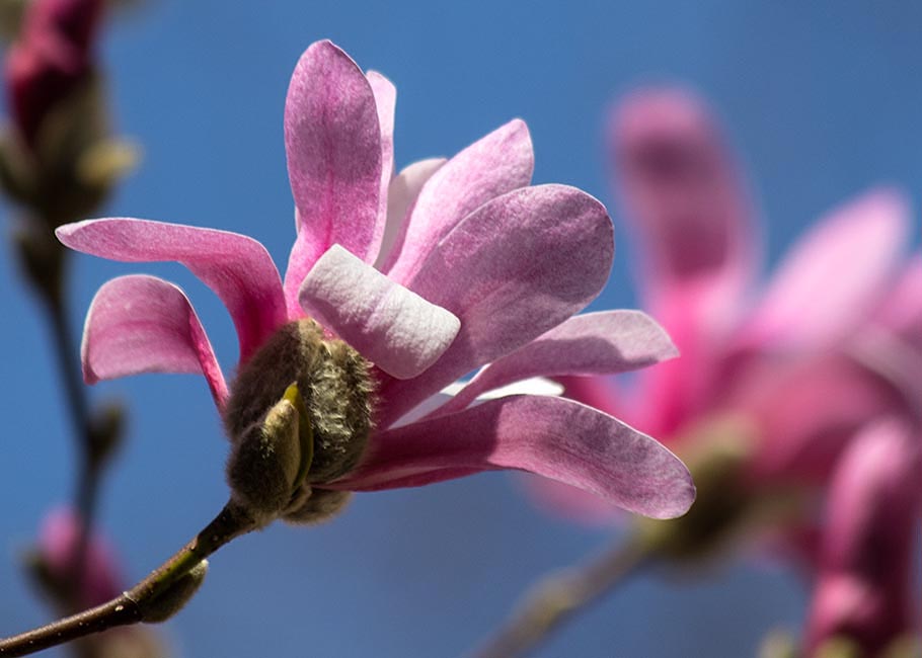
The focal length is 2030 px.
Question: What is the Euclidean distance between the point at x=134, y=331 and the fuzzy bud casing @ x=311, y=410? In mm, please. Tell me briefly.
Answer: Just about 28 mm.

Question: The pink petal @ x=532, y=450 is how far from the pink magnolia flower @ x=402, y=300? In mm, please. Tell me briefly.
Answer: It comes to 30 mm.

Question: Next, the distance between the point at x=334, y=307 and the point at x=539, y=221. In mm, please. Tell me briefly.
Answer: Best guess: 29 mm.

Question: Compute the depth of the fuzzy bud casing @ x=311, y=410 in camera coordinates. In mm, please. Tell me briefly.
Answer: Depth: 273 mm.

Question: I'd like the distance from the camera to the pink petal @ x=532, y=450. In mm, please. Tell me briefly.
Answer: 274 mm.

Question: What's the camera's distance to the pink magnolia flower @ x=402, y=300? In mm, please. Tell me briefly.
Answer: It's 260 mm away.

